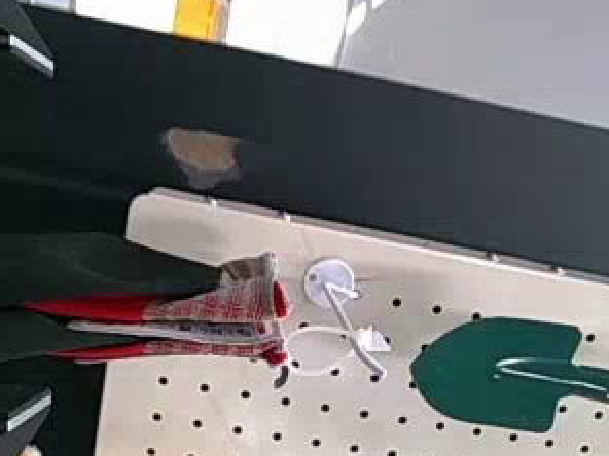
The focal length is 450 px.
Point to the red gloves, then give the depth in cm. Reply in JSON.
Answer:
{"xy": [167, 319], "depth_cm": 17.5}

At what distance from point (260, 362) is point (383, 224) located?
0.135 metres

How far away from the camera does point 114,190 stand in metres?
0.288

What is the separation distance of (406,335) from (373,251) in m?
0.067

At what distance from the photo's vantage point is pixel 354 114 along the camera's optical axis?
32.0 centimetres

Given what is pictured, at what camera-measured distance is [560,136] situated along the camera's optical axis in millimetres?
339

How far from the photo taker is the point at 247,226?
28.6 cm

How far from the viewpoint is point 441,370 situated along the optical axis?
0.227 meters

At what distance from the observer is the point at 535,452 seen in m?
0.351

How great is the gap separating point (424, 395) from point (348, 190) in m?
0.154

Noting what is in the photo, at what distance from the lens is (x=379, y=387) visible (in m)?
0.322

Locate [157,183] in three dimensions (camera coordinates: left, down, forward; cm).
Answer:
(10.7, -3.2, 31.5)

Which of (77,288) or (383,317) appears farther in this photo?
(383,317)

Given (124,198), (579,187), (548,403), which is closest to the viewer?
(548,403)

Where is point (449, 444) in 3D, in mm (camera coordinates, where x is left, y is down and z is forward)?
(-107, 162, 340)

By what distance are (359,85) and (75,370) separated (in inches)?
11.57

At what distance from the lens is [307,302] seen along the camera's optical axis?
302 millimetres

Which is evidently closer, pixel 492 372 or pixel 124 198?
pixel 492 372
